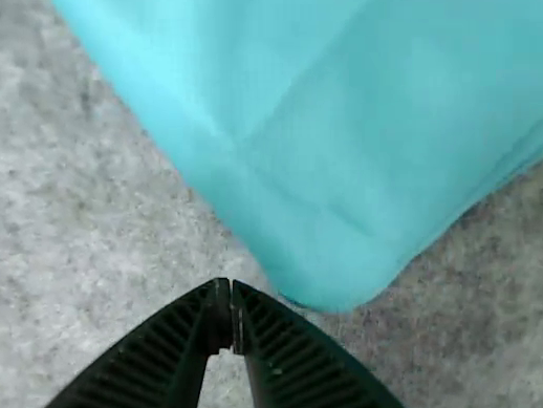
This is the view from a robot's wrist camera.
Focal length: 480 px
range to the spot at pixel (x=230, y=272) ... 6 inches
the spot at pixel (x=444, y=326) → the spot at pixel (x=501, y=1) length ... 4 inches
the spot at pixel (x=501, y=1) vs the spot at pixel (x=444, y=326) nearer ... the spot at pixel (x=501, y=1)
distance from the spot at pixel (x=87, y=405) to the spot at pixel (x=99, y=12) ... 4 inches
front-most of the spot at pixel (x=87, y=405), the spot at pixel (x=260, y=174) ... the spot at pixel (x=87, y=405)
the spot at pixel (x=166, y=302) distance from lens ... 6 inches
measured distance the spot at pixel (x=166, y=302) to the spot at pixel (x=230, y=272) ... 1 inch
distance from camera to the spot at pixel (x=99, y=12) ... 5 inches
